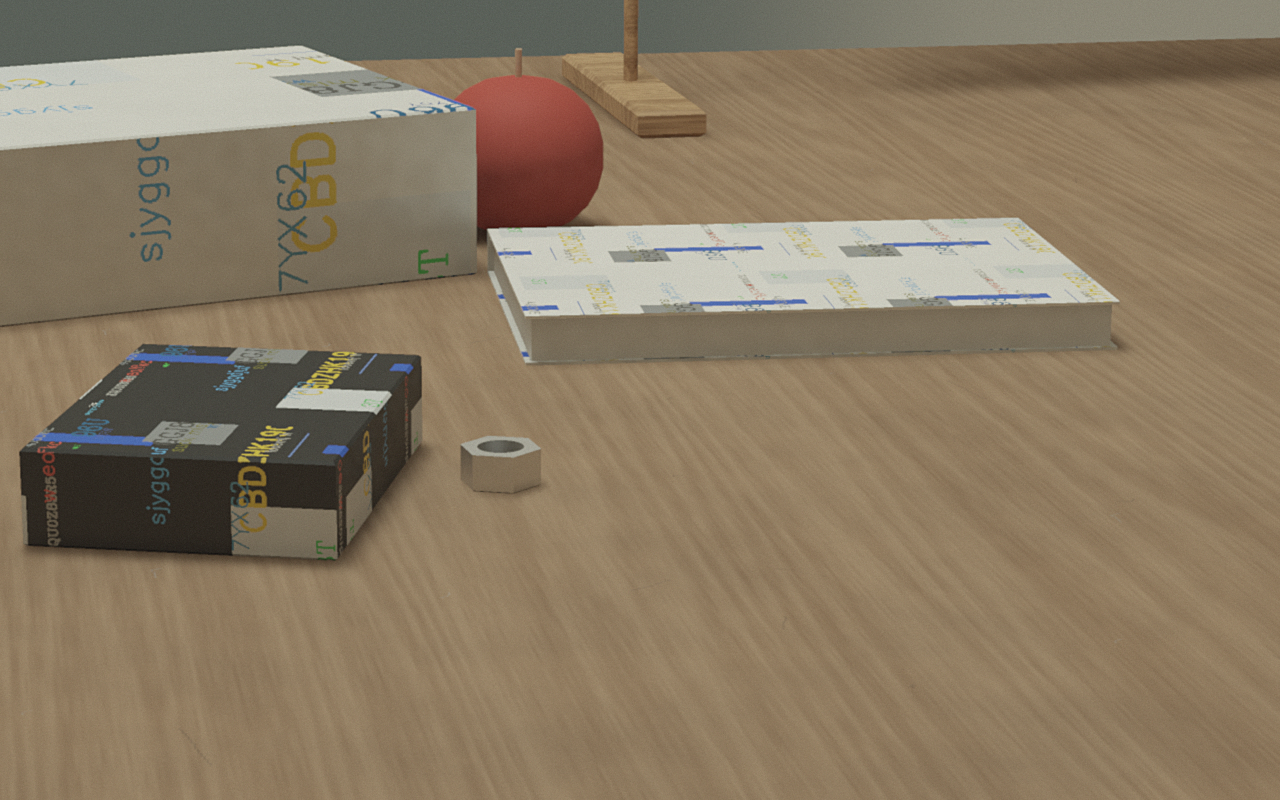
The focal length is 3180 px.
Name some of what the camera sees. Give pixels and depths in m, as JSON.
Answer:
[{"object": "box", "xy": [224, 452], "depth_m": 0.792}]

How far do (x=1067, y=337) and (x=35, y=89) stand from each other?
0.37m

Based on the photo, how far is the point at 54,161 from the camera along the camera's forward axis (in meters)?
1.02

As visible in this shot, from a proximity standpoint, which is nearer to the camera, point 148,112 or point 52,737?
point 52,737

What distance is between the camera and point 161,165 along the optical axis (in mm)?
1034

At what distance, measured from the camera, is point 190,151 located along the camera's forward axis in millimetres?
1038

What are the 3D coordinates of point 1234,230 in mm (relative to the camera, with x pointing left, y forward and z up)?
(-221, 1181, 63)

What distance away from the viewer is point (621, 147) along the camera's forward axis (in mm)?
1332

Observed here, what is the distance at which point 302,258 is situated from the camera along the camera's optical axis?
3.499 ft

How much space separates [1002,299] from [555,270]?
14.6cm

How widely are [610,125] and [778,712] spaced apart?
0.72m

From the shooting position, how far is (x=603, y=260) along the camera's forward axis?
3.450 feet

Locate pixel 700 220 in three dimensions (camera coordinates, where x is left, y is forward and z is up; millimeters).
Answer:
(-23, 1191, 67)

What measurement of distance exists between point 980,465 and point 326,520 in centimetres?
19.4

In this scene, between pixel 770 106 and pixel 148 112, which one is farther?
pixel 770 106

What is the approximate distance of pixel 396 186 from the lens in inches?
42.40

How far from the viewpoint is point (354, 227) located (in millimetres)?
1073

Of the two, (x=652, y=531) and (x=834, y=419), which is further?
(x=834, y=419)
